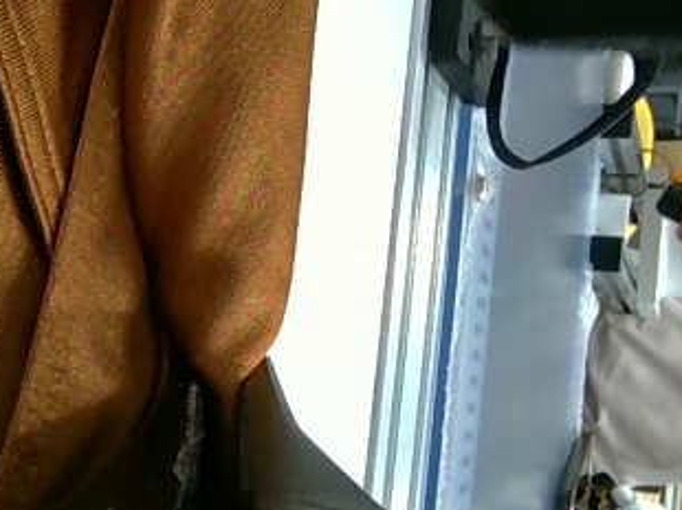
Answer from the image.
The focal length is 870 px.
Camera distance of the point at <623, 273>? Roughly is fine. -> 799 mm
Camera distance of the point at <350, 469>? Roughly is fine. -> 247 mm
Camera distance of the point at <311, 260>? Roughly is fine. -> 211 mm
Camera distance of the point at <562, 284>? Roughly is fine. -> 608 mm
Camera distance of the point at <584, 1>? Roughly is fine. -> 134 mm
